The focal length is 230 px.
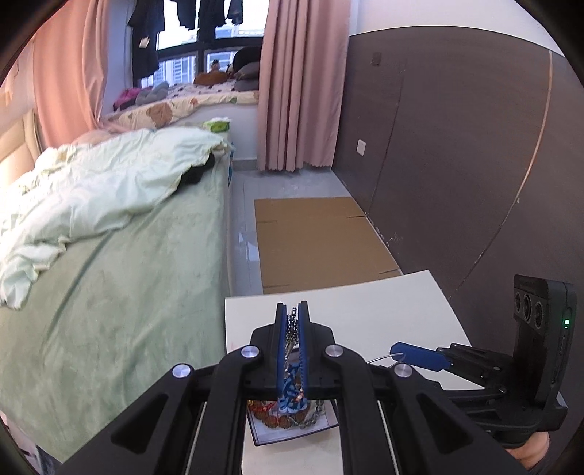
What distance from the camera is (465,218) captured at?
64.3 centimetres

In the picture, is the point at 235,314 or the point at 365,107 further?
the point at 365,107

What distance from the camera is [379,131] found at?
1.096 metres

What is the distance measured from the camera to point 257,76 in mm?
1295

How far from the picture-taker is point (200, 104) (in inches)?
50.59

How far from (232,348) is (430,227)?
913 millimetres

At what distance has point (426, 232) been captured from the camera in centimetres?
88.0

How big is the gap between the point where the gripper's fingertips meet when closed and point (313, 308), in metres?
0.268

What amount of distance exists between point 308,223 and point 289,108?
834 millimetres

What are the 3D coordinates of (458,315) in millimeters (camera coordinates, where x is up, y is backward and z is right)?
(-261, -689, 666)

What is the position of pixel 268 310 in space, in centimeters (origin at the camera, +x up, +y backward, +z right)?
(-10.4, -37.8, -4.1)

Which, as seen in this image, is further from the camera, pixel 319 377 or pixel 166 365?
pixel 166 365

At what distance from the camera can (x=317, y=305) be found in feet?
1.283

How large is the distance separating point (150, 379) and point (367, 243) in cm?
117.9

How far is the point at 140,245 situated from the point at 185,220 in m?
0.140

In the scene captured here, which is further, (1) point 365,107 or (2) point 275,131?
(2) point 275,131

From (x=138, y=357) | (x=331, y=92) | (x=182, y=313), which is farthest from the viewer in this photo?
(x=331, y=92)

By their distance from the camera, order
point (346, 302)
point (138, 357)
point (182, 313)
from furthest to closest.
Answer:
point (346, 302) > point (182, 313) > point (138, 357)

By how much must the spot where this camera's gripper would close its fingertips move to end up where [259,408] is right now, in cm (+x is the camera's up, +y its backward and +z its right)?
(-17.1, -10.6, -4.3)

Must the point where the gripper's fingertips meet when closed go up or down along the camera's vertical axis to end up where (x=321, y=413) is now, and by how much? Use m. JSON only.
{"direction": "down", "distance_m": 0.189}

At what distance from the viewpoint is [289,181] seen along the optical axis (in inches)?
65.87

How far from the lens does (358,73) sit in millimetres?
1130

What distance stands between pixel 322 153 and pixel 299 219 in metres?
0.722

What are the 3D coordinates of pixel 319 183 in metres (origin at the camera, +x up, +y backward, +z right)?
(0.522, -1.690, 0.209)

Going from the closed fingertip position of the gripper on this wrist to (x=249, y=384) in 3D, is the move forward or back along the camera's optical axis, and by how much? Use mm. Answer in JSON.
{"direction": "back", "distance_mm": 63}

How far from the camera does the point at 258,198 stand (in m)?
1.461

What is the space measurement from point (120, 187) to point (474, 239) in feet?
3.881
